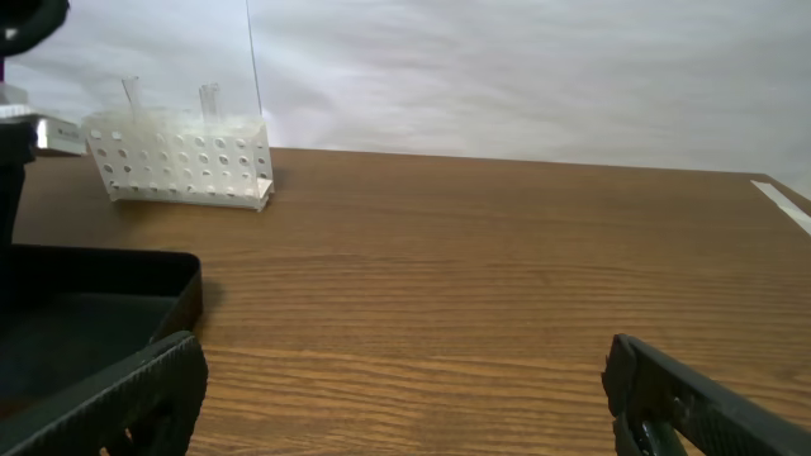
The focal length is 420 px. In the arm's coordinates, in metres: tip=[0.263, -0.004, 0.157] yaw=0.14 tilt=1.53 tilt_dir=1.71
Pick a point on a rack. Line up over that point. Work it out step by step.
Rack: pixel (184, 160)
Going straight down, the gripper lands: below the picture
Offset right in the picture ≈ -0.240 m
Offset up in the picture ≈ 0.350 m
Picture right, in the arm's axes = (cos(yaw), sin(yaw)) = (cos(0.14), sin(0.14)) = (0.990, 0.140)
Picture up, in the arm's axes = (-sin(yaw), cos(yaw)) = (-0.140, 0.990)
Move = offset right × picture right + offset up × picture up = -0.240 × (0.990, 0.140) + 0.350 × (-0.140, 0.990) = (-0.287, 0.313) m
Target = tip + move = (0.263, -0.004) + (-0.287, 0.313) = (-0.024, 0.309) m
Length of the move = √((-0.287)² + 0.313²) = 0.425 m
Lined up to begin with (within 0.02 m)? 0.425 ≥ 0.02, so no
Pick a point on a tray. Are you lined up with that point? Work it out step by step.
Tray: pixel (88, 304)
Going straight down, the gripper lands: below the picture
Offset right in the picture ≈ -0.253 m
Offset up in the picture ≈ 0.183 m
Picture right, in the arm's axes = (cos(yaw), sin(yaw)) = (cos(0.14), sin(0.14)) = (0.990, 0.140)
Picture up, in the arm's axes = (-sin(yaw), cos(yaw)) = (-0.140, 0.990)
Move = offset right × picture right + offset up × picture up = -0.253 × (0.990, 0.140) + 0.183 × (-0.140, 0.990) = (-0.276, 0.146) m
Target = tip + move = (0.263, -0.004) + (-0.276, 0.146) = (-0.013, 0.142) m
Length of the move = √((-0.276)² + 0.146²) = 0.312 m
Lined up (within 0.02 m)? 0.312 ≥ 0.02, so no
